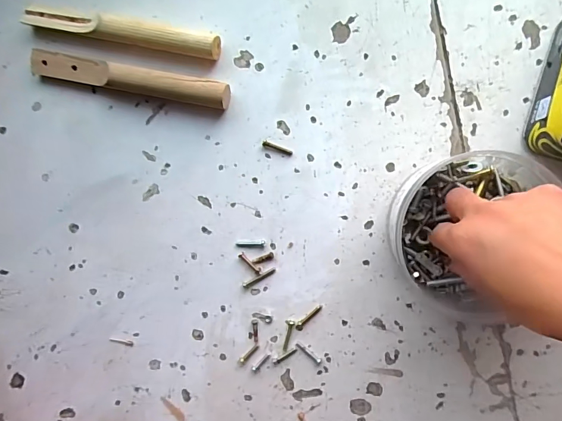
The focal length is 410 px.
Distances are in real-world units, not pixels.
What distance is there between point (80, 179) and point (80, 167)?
1.1 cm

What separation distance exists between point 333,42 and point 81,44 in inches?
8.48

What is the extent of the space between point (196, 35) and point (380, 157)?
0.18 metres

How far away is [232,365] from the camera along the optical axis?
38.1 cm

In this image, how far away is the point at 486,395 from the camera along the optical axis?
346 mm

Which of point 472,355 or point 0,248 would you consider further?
point 0,248

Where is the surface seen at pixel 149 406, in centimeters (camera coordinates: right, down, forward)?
(-12.2, 18.4, 39.8)

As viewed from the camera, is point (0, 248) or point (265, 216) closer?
point (265, 216)

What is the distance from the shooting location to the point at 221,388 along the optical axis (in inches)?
15.16

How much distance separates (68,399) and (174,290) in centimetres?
15.4

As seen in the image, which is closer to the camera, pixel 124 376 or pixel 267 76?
pixel 267 76

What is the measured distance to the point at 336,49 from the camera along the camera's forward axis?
348 mm

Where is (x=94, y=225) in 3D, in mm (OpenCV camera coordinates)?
(-172, 14, 400)

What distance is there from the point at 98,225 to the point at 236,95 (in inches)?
6.97

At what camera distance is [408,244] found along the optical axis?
336mm

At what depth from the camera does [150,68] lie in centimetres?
35.6

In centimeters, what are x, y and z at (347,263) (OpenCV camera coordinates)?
(5.8, 4.7, 35.8)

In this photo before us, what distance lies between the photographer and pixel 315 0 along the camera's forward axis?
34.8 cm

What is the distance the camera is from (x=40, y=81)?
38.7 cm

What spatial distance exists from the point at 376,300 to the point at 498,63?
223 mm

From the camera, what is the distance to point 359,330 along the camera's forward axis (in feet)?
1.18
